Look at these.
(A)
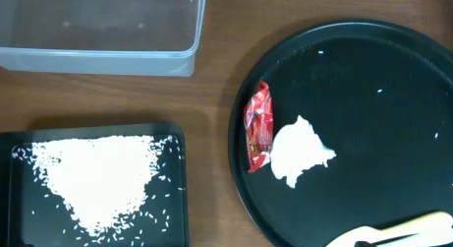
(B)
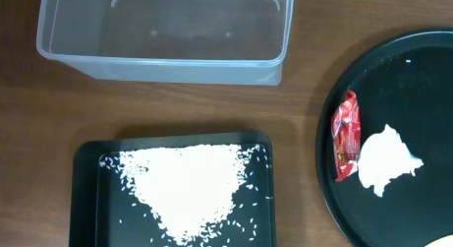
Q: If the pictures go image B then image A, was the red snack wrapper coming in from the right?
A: Yes
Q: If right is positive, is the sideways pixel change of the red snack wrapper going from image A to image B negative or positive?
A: Positive
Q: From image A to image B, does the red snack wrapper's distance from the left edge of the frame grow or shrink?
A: Grow
